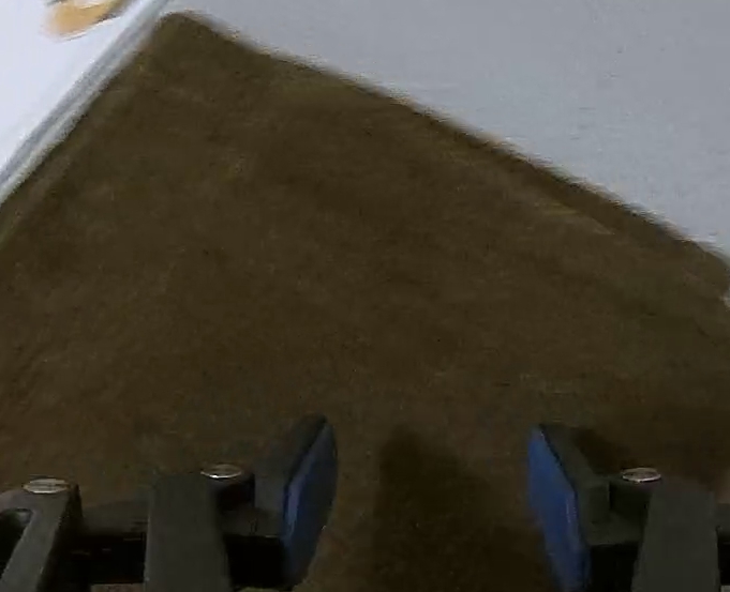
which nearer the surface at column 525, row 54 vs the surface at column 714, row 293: The surface at column 714, row 293.
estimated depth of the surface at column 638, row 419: 8 inches.
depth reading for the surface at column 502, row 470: 8 inches.
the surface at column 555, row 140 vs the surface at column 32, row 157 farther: The surface at column 32, row 157.
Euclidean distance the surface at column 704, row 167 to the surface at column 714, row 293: 2 inches.
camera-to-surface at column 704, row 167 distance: 9 inches.
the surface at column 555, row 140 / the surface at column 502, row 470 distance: 5 inches.
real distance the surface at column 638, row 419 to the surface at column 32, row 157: 10 inches.
